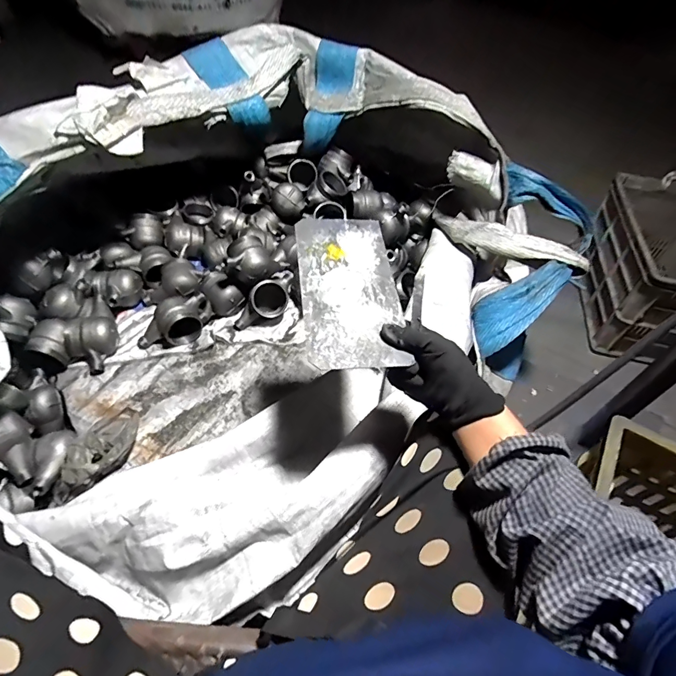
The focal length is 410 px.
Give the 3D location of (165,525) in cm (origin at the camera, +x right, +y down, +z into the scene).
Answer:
(-21.2, 23.1, 50.5)

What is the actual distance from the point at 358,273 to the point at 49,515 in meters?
0.495

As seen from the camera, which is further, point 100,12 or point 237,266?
point 100,12

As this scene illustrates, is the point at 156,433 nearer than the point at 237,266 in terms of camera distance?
Yes

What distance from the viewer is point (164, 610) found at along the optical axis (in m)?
0.513

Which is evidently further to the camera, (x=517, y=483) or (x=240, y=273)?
(x=240, y=273)

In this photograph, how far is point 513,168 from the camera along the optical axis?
760mm

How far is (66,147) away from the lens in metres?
0.668

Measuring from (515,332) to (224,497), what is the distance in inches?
21.06

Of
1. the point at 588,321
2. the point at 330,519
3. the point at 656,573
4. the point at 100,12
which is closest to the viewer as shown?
the point at 656,573

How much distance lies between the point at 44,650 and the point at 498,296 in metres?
0.716

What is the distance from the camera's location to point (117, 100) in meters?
0.745

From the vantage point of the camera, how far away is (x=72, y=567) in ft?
1.614

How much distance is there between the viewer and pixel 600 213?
114.4cm

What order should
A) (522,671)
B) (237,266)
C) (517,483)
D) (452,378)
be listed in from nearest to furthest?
1. (522,671)
2. (517,483)
3. (452,378)
4. (237,266)

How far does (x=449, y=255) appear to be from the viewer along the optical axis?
825 mm

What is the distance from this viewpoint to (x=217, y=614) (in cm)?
47.6

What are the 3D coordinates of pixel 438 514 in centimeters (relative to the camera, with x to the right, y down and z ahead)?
(10.0, 17.6, 40.8)

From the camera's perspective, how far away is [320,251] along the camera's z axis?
0.536 m

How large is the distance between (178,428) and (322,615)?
0.484m

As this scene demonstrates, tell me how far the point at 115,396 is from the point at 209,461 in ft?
1.124

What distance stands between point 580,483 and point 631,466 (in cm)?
37.9

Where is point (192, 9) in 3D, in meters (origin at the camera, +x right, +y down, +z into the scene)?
(-0.705, -1.596, 1.992)
